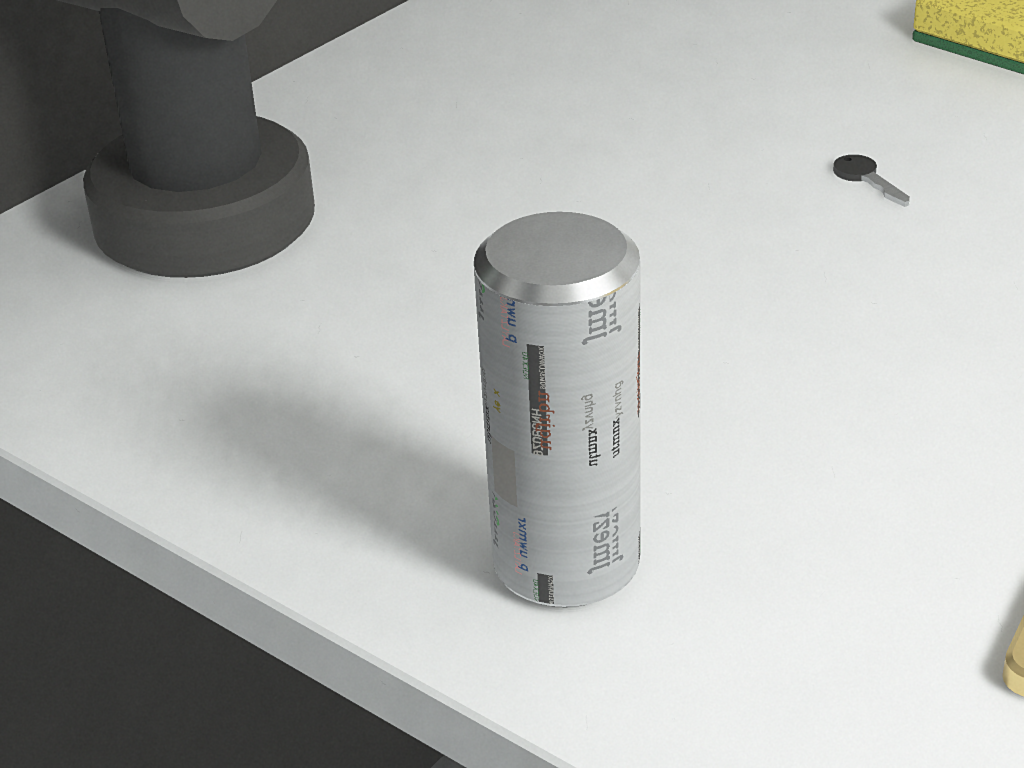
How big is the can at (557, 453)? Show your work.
Actual span ≈ 13.9 cm
Endpoints: (557, 212), (557, 606)
Apparent span = 606 − 212 = 394 px
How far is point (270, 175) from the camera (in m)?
0.807
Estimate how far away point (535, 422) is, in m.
0.563
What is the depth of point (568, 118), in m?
0.917
